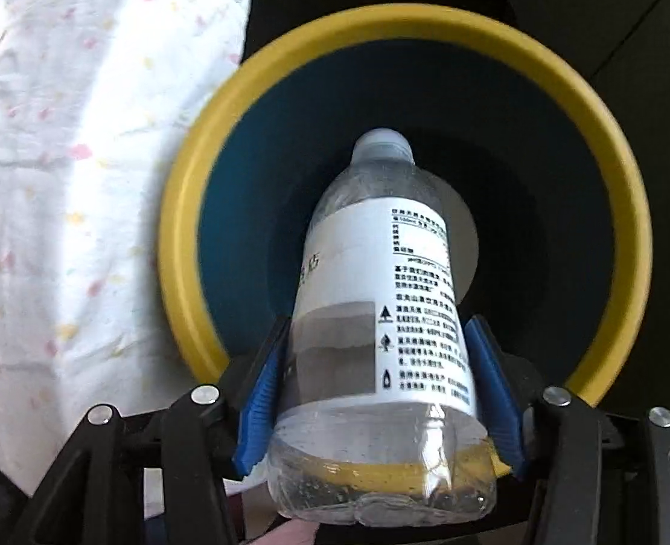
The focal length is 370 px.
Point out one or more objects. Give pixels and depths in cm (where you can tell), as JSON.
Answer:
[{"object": "clear water bottle", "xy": [383, 296]}, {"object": "yellow-rimmed bin", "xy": [617, 176], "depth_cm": 13.2}]

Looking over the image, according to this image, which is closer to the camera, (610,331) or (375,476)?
(375,476)

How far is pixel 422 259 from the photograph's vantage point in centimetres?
10.4

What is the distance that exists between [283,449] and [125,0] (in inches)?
8.18

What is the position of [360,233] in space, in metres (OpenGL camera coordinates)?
(0.008, 0.012, -0.110)

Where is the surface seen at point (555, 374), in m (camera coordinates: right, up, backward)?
(0.105, -0.053, -0.154)

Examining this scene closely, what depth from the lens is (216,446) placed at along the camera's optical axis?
73 mm

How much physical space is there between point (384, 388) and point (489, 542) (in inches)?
41.45

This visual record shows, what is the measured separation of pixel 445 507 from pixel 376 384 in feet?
0.123

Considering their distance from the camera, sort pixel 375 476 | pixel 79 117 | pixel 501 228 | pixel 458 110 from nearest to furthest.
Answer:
pixel 375 476, pixel 79 117, pixel 458 110, pixel 501 228

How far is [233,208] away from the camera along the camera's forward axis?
0.206 m

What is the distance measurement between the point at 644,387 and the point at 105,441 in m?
0.697

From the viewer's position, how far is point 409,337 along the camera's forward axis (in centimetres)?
8.7

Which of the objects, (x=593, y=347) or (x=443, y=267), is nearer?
(x=443, y=267)

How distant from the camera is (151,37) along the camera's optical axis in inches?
5.47

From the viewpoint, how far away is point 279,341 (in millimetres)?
107

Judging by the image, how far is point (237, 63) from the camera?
22.4cm

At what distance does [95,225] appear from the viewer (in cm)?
13.9
